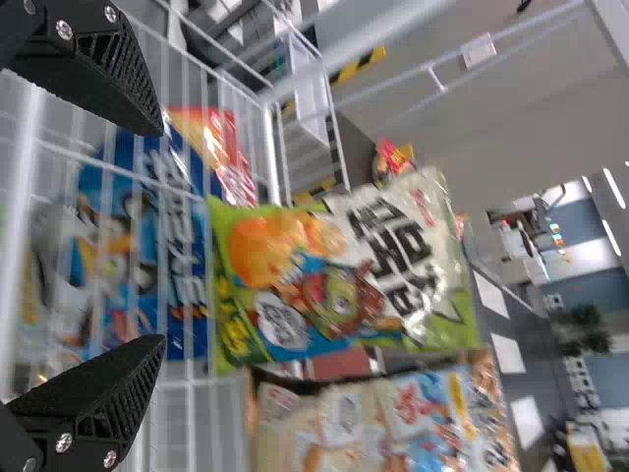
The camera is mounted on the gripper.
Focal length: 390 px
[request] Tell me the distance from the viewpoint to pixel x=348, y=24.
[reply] 6.6 ft
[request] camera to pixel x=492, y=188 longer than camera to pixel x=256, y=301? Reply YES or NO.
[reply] YES
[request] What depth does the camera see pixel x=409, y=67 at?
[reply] 5.9 ft
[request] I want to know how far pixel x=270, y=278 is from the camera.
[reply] 1.0 ft
